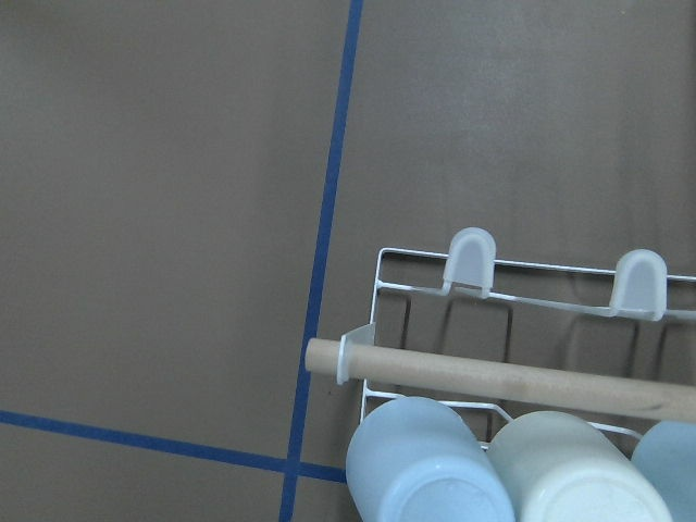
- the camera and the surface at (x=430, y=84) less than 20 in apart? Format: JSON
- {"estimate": true}
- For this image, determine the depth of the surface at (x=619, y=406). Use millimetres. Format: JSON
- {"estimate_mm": 185}
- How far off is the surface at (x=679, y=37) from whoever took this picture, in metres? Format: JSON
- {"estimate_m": 0.367}
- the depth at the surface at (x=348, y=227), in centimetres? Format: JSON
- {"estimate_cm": 38.3}
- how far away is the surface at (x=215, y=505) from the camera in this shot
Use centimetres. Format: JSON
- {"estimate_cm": 37.2}
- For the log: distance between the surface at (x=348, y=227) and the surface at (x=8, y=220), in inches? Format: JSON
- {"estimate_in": 11.4}
